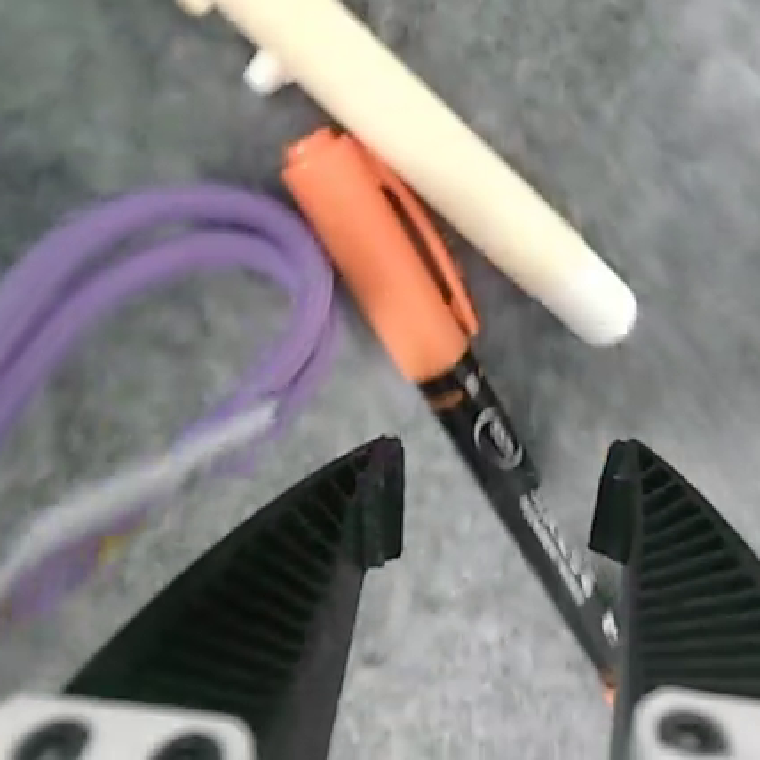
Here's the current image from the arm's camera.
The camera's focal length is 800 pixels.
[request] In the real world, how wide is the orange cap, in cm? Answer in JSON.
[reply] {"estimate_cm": 1.7}
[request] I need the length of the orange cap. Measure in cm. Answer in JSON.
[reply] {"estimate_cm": 4.3}
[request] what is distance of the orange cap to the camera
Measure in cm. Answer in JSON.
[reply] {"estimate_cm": 12.6}
